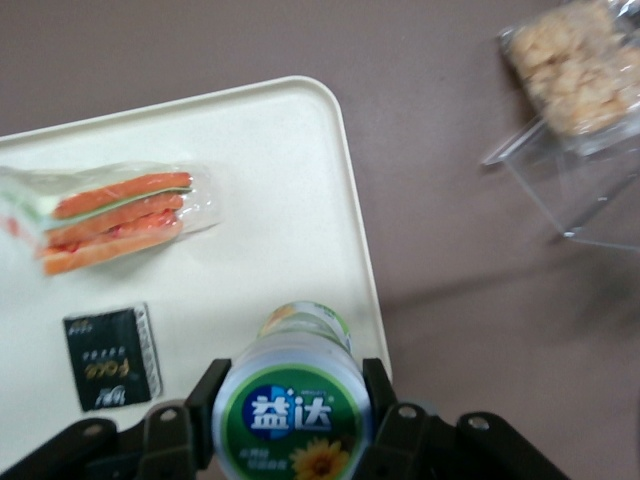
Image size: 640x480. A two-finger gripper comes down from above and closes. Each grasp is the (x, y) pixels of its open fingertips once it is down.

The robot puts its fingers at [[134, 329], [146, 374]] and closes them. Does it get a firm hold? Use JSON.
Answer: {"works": false, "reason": "too_narrow"}

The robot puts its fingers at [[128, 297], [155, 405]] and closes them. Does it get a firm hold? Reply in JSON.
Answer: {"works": true}

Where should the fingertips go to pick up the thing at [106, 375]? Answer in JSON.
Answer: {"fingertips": [[114, 299], [139, 408]]}

